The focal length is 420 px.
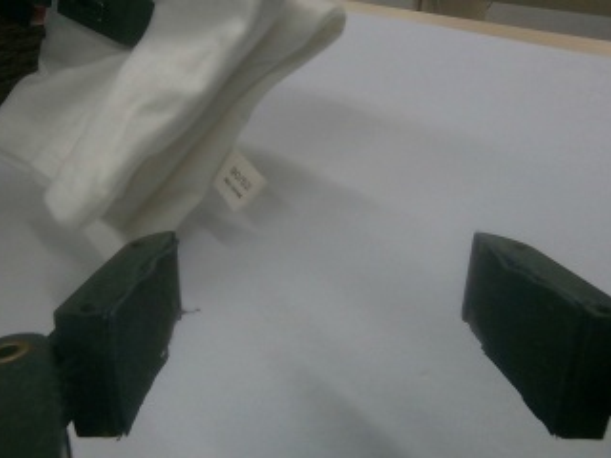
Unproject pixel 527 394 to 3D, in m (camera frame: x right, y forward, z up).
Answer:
(0.038, 0.072, -0.028)

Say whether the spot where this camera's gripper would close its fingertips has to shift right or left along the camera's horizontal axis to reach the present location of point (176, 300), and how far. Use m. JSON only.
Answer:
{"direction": "left", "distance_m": 0.033}

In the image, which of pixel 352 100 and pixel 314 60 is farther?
pixel 314 60

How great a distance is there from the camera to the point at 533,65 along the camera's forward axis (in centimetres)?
34.3

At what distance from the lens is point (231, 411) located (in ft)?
0.488

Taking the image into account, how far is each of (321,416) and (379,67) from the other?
303 mm

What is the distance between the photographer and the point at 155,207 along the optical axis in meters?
0.197

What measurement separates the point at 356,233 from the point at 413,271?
0.036 meters

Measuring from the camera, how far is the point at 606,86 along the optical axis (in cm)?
30.9

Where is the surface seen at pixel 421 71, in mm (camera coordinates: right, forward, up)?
(96, 350, 131)

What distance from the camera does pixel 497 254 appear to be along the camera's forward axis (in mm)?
80

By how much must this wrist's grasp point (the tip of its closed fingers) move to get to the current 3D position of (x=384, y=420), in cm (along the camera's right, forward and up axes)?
(2.4, 3.1, -5.7)

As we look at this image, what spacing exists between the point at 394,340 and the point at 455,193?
10.1 cm

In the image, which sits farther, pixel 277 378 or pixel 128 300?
pixel 277 378

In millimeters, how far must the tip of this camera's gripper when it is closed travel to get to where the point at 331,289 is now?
78

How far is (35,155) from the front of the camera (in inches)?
8.04

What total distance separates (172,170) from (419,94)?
0.210 meters

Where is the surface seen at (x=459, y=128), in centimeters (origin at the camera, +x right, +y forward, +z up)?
(10.2, 27.9, 6.6)

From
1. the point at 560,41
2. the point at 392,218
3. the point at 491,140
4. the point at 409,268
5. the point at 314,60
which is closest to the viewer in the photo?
the point at 409,268

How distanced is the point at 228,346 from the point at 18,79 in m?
0.337

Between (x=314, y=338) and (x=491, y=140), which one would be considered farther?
(x=491, y=140)

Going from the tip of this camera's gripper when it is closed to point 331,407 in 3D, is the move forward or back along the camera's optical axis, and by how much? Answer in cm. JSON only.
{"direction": "forward", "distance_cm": 3.5}

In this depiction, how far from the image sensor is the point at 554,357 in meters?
0.065

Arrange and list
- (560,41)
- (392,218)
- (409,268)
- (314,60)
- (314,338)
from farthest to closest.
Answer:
(560,41) > (314,60) > (392,218) > (409,268) > (314,338)

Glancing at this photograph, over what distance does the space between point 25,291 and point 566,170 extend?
294 millimetres

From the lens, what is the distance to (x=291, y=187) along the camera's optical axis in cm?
24.4

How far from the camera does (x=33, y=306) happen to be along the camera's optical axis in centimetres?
19.0
